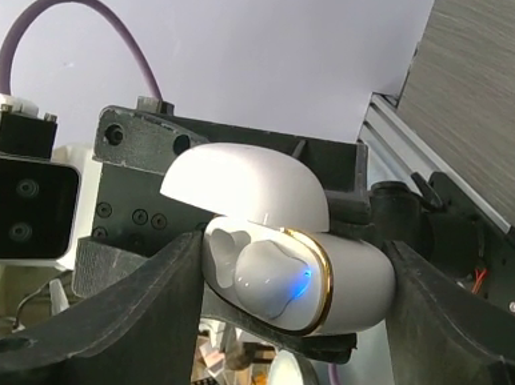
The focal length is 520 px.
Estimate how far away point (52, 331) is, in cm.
7.9
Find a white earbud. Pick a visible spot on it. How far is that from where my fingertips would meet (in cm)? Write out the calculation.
Where the fingertips would meet: at (292, 250), depth ≈ 14.9 cm
White earbud: at (271, 277), depth ≈ 11.7 cm
Forward = object depth − fingertip depth = 11.7 − 14.9 = -3.2 cm
Right of the fingertips ≈ -0.4 cm
Down from the fingertips ≈ 0.2 cm
Total distance = √(forward² + right² + down²) = √((-3.2)² + (-0.4)² + 0.2²) = 3.2 cm
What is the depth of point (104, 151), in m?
0.19
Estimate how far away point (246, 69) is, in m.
0.68
